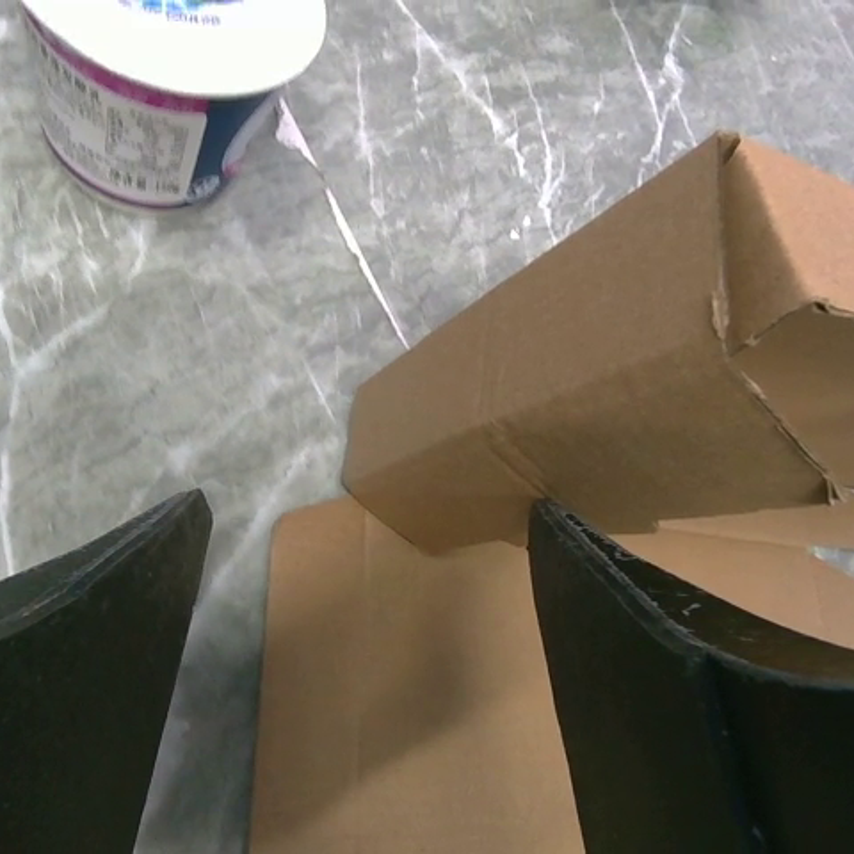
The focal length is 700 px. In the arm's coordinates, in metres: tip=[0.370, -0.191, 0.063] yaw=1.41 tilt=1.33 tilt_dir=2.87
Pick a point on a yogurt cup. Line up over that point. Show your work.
Yogurt cup: at (159, 89)
Where the gripper would land: (299, 563)
Offset right in the image ≈ -0.058 m
Offset up in the image ≈ 0.081 m
Image right, in the arm's axes = (cos(yaw), sin(yaw)) = (cos(1.41), sin(1.41)) = (0.160, 0.987)
Image up, in the arm's axes = (-sin(yaw), cos(yaw)) = (-0.987, 0.160)
Move = offset right * image right + offset up * image up = -0.058 * (0.160, 0.987) + 0.081 * (-0.987, 0.160) = (-0.089, -0.044) m
Goal = tip + move = (0.370, -0.191) + (-0.089, -0.044) = (0.281, -0.235) m
Length of the move = sqrt((-0.089)^2 + (-0.044)^2) = 0.099 m
Lined up already (within 0.02 m)? 0.099 >= 0.02, so no
